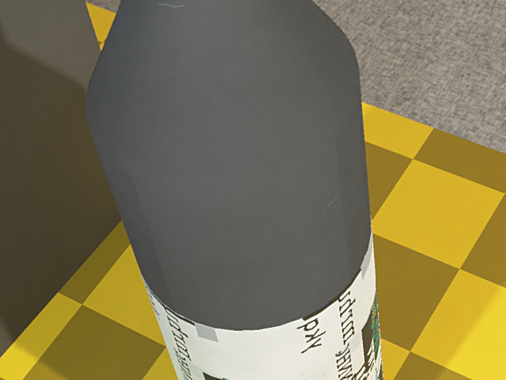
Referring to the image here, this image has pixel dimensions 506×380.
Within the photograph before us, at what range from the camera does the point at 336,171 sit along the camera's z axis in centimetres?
35.9

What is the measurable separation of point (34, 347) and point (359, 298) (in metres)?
0.231

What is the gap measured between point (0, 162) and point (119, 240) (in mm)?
115

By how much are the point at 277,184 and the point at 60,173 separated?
0.252m

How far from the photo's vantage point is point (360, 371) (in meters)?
0.458

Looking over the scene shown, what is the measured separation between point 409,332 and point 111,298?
0.512 feet

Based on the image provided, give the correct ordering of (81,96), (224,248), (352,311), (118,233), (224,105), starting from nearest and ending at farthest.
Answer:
(224,105) → (224,248) → (352,311) → (81,96) → (118,233)

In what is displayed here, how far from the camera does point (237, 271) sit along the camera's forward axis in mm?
373

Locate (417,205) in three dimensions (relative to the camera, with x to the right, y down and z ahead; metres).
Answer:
(0.088, 0.008, 0.619)

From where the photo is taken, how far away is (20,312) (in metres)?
0.592

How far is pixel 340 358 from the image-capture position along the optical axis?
43.6 cm

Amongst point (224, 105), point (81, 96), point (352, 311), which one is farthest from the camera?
point (81, 96)

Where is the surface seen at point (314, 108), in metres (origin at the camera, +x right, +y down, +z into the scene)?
(0.018, -0.024, 0.342)

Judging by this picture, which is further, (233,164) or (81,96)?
(81,96)

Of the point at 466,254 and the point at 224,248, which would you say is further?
the point at 466,254

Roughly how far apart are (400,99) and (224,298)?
1441 mm

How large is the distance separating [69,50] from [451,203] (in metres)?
0.218

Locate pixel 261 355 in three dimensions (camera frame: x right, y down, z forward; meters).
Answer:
(0.003, 0.059, 0.413)

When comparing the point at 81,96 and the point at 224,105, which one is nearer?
the point at 224,105

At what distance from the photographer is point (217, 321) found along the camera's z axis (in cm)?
39.9

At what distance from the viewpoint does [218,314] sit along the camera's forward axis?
39.5 centimetres

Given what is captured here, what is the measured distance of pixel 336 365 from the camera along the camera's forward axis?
43.7cm

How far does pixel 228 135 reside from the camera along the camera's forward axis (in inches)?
13.14
